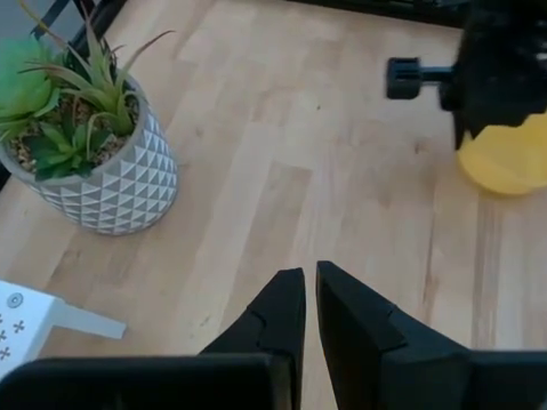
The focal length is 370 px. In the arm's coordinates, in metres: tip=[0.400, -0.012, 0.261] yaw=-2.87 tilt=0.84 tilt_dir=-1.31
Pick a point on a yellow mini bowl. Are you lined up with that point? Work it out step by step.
Yellow mini bowl: pixel (517, 159)
Where the gripper would land if lowered straight down: (280, 363)
Error right in the picture ≈ 0.276 m
Error up in the picture ≈ 0.216 m
Picture right, in the arm's axes = (cos(yaw), sin(yaw)) = (cos(-2.87), sin(-2.87)) = (-0.963, -0.268)
Picture up, in the arm's axes = (-sin(yaw), cos(yaw)) = (0.268, -0.963)
Move = error right * picture right + error up * picture up = 0.276 * (-0.963, -0.268) + 0.216 * (0.268, -0.963) = (-0.208, -0.282) m
Goal = tip + move = (0.400, -0.012) + (-0.208, -0.282) = (0.192, -0.294) m
Length of the move = sqrt((-0.208)^2 + (-0.282)^2) = 0.350 m
Lined up (within 0.02 m)? 0.350 >= 0.02, so no
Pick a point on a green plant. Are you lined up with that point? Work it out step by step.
Green plant: pixel (10, 96)
Where the gripper would land if lowered straight down: (280, 363)
Error right in the picture ≈ -0.210 m
Error up in the picture ≈ 0.174 m
Picture right, in the arm's axes = (cos(yaw), sin(yaw)) = (cos(-2.87), sin(-2.87)) = (-0.963, -0.268)
Picture up, in the arm's axes = (-sin(yaw), cos(yaw)) = (0.268, -0.963)
Move = error right * picture right + error up * picture up = -0.210 * (-0.963, -0.268) + 0.174 * (0.268, -0.963) = (0.249, -0.111) m
Goal = tip + move = (0.400, -0.012) + (0.249, -0.111) = (0.649, -0.123) m
Length of the move = sqrt(0.249^2 + (-0.111)^2) = 0.273 m
Lined up (within 0.02 m)? 0.273 >= 0.02, so no
